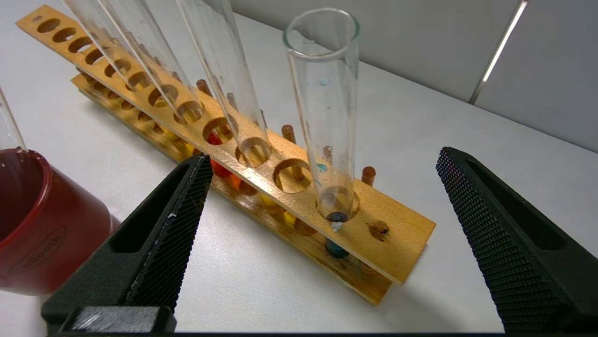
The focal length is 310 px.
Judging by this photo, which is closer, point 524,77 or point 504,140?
point 524,77

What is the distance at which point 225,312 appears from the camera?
8.47 inches

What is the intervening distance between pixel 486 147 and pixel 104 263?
0.294m

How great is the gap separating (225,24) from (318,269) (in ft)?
0.572

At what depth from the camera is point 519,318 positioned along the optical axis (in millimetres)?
79

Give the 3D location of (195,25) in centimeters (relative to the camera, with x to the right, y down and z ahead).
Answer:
(-3.9, -5.5, 11.3)

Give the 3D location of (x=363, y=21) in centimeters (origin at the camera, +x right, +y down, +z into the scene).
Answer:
(6.4, -15.6, 31.2)

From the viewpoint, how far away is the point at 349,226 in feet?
0.495

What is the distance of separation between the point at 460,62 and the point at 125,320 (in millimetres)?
311

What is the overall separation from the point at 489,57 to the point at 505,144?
7.7cm

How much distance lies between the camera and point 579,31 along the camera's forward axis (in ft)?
0.683

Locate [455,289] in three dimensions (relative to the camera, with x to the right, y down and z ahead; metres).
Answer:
(0.107, 0.081, 0.209)

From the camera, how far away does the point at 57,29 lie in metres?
0.278

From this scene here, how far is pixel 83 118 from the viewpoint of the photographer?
34.0 centimetres

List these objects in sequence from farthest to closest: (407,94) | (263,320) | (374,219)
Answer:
(407,94) → (263,320) → (374,219)

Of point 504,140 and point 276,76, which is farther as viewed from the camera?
point 276,76

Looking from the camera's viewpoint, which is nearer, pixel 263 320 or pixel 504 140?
pixel 263 320

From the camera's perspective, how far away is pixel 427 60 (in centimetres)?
29.7

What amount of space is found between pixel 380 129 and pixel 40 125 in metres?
0.373

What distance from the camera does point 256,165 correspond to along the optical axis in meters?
0.175

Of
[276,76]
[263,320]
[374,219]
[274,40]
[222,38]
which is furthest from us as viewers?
[274,40]

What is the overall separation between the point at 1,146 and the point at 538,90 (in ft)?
1.277

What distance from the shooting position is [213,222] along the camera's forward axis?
0.837 feet
